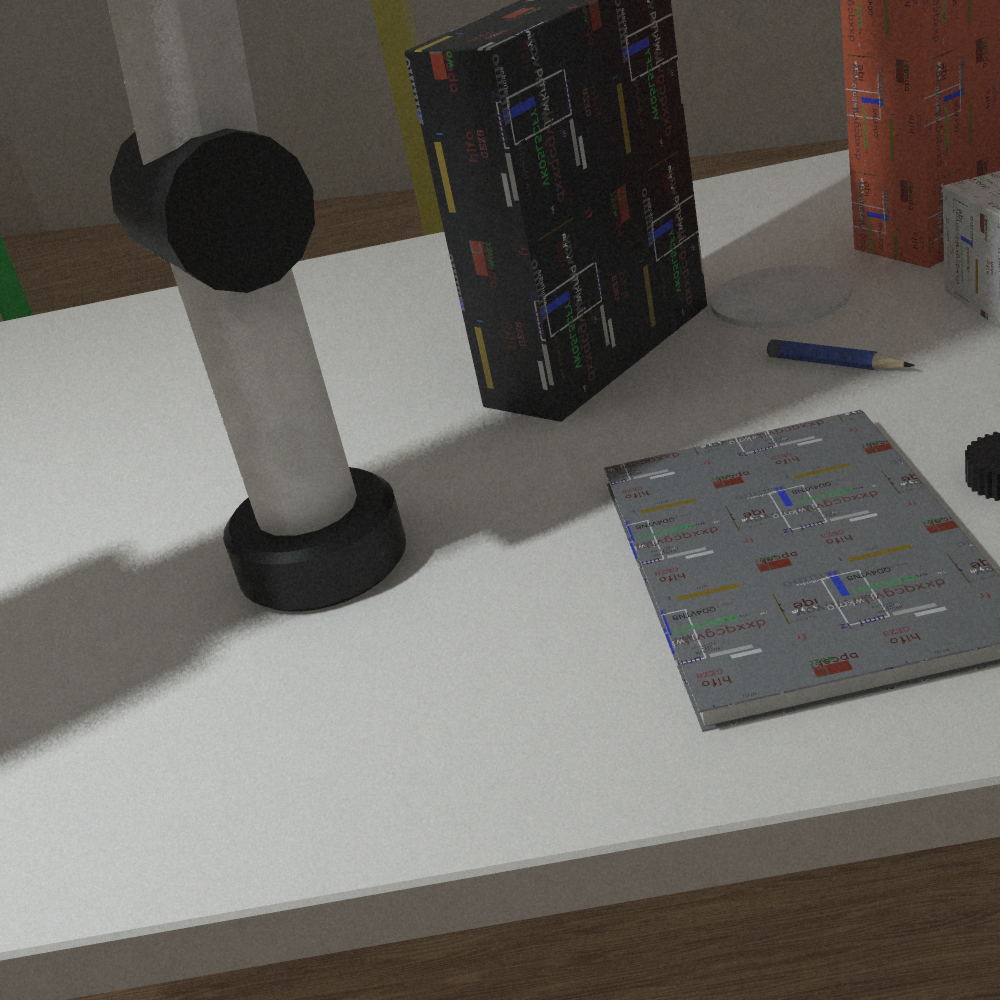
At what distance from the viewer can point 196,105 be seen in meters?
0.535

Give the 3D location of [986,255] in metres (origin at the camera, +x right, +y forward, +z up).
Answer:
(0.277, 0.747, 0.139)

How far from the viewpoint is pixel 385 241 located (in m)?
3.331

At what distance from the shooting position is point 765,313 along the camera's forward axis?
0.824m

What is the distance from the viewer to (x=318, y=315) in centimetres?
98.3

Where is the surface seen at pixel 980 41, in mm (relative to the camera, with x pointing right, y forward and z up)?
(293, 799, 280)

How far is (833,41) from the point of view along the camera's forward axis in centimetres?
320.9

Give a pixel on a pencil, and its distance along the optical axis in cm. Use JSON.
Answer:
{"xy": [832, 355], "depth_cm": 75.0}

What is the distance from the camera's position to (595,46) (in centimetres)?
71.7

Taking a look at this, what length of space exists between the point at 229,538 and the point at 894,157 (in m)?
0.486

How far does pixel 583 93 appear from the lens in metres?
0.716

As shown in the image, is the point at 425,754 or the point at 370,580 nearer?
the point at 425,754

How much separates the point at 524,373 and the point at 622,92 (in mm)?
168

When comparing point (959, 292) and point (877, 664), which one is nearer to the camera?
point (877, 664)

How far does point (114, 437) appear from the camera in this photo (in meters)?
0.863

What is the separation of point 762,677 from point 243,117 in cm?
31.5

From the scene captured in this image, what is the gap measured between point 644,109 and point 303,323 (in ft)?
0.911

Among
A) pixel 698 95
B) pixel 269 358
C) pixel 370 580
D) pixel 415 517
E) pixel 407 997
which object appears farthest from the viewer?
pixel 698 95
